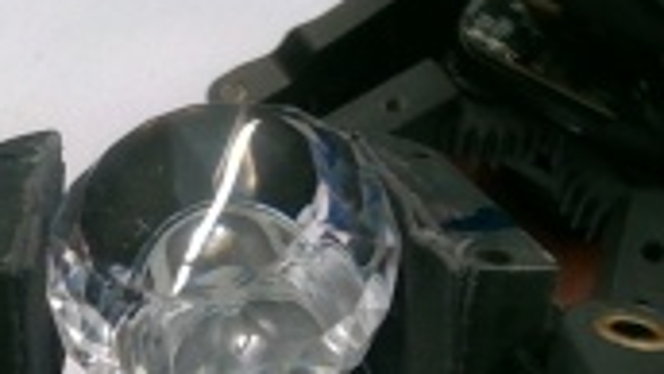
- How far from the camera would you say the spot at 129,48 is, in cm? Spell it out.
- forty centimetres
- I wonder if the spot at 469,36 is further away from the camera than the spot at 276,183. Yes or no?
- yes
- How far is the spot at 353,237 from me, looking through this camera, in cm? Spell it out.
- eight centimetres
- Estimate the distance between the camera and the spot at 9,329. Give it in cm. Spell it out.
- seven centimetres
